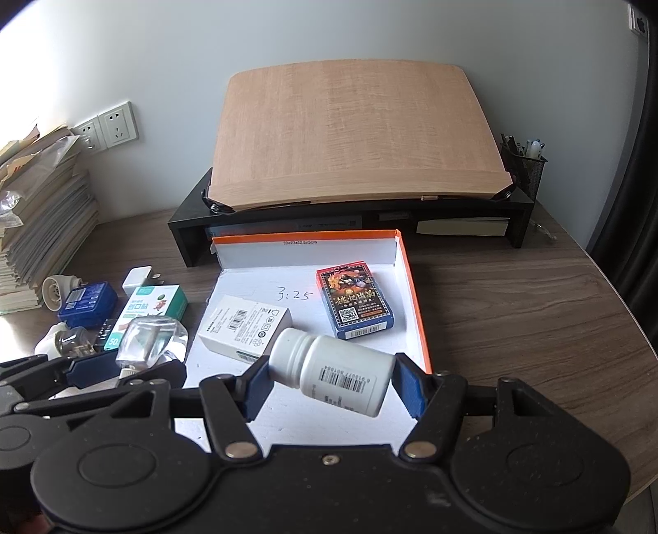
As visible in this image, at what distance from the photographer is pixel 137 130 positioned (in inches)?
17.62

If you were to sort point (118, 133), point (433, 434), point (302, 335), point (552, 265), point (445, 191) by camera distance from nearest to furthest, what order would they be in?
point (433, 434) → point (302, 335) → point (445, 191) → point (552, 265) → point (118, 133)

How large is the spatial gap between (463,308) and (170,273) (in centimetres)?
38.6

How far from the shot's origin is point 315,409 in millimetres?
241

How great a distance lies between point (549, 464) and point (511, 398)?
30 millimetres

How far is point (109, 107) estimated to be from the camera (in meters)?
0.403

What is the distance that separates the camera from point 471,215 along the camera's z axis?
1.242 feet

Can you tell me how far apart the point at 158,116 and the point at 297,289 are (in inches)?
17.09

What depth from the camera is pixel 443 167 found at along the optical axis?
343mm

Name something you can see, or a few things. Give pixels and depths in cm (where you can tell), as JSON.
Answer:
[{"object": "white pill bottle", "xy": [337, 376], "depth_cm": 11.8}, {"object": "pen cup", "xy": [524, 168], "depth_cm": 43.2}, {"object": "tilted wooden board", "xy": [350, 136], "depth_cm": 35.8}, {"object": "black stand", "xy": [472, 214]}, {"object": "white tray", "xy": [405, 287]}, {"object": "white carton", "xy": [244, 330], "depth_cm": 27.6}]

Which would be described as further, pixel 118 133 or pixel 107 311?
pixel 118 133

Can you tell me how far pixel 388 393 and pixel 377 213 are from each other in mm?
277

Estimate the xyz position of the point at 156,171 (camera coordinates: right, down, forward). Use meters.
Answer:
(-0.346, -0.234, 0.510)

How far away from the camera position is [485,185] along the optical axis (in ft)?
1.054

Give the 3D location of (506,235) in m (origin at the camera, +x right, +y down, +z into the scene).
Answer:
(0.264, -0.079, 0.399)

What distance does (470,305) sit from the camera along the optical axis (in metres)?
0.316

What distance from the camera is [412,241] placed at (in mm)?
407

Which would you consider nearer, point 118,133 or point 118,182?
point 118,133
